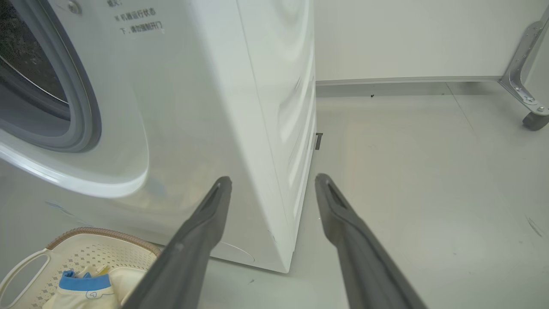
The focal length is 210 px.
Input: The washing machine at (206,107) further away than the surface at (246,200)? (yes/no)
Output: no
